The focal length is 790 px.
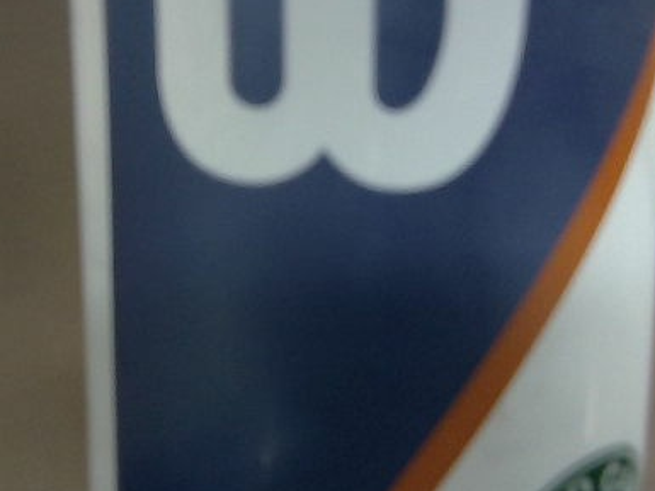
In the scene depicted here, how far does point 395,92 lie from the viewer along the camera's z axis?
0.08 m

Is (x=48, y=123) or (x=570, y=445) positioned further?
(x=48, y=123)

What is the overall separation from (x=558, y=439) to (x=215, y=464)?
4.2 cm

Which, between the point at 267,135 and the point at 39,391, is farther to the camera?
the point at 39,391

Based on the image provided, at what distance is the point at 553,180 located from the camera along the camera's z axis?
0.09 metres

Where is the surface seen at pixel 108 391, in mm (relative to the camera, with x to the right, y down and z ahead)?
(-28, 19, 101)

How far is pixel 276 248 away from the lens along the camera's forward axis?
8.4 cm

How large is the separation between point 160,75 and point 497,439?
0.06 metres

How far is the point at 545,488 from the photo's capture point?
0.328ft

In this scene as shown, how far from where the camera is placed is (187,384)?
0.293 ft

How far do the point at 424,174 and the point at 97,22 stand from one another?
1.68 inches

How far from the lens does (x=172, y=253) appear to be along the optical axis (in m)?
0.09

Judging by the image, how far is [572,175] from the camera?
96 mm

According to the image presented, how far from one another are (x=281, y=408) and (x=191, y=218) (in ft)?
0.07

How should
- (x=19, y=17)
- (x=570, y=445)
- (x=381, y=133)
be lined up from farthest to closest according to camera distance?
1. (x=19, y=17)
2. (x=570, y=445)
3. (x=381, y=133)

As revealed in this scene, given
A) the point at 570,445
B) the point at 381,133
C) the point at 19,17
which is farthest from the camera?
the point at 19,17

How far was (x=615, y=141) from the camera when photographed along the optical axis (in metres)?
0.10

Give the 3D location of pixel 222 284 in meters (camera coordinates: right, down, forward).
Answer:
(-0.011, 0.004, 0.086)

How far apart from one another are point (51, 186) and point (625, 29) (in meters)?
0.11

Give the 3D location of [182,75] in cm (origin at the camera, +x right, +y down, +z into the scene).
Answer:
(-1.6, -1.9, 8.5)

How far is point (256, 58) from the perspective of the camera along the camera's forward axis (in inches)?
3.22

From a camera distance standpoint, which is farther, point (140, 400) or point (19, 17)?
point (19, 17)
